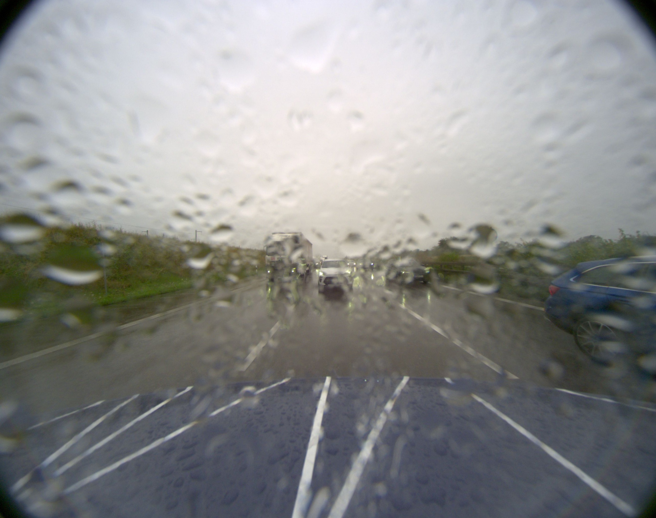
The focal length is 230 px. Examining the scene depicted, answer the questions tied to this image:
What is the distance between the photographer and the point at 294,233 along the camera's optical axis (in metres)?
20.3

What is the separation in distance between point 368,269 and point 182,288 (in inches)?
827

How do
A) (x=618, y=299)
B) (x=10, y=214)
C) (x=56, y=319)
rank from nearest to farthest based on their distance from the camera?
(x=618, y=299) < (x=56, y=319) < (x=10, y=214)

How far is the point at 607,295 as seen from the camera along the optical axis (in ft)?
10.9

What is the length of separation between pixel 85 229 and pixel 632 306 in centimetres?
2473

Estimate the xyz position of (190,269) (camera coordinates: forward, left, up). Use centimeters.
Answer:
(2115, 1278, -70)

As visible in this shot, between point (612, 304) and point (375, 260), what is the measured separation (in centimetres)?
3824

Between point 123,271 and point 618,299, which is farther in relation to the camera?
point 123,271

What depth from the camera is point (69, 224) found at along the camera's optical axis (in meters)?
15.2

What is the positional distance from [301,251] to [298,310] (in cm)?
1291

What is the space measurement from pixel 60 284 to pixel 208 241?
72.5 feet

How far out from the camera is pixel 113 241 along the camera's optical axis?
16204 mm

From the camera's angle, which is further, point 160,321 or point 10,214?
point 10,214

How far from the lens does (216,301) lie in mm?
9937

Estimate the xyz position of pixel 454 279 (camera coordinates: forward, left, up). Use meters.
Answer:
(12.83, -6.98, -1.02)

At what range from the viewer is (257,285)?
15.8m

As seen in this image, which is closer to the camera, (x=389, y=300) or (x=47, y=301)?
(x=389, y=300)

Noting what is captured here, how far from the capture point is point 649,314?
2.66 metres

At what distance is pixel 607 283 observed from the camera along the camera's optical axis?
3306 mm

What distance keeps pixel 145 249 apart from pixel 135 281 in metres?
5.73

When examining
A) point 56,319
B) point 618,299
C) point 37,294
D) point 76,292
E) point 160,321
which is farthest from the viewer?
point 76,292

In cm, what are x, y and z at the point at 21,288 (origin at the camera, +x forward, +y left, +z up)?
(926, 1237, -107)

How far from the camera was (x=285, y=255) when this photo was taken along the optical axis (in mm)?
17486
